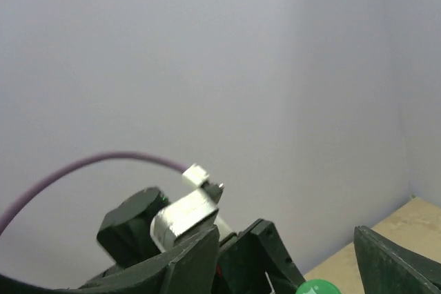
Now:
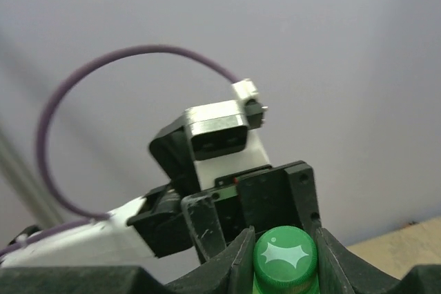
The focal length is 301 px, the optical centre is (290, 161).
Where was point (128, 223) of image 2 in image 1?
moved
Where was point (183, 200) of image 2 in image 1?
moved
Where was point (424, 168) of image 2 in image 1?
[359, 178]
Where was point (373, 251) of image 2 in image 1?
[334, 269]
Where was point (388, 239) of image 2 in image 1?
[345, 253]
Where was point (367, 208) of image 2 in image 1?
[319, 229]
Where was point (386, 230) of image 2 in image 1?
[341, 244]
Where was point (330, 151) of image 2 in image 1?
[271, 184]
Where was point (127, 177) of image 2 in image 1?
[56, 264]
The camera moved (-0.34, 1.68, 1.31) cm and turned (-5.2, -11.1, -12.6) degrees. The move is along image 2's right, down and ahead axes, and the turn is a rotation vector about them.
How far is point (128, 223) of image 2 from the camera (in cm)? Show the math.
Match in image 1: it moved, so can't triangulate
Depth by eye ≈ 32.1 cm
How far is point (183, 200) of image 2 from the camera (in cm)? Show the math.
Match in image 1: it moved, so can't triangulate
Depth by eye ≈ 21.7 cm
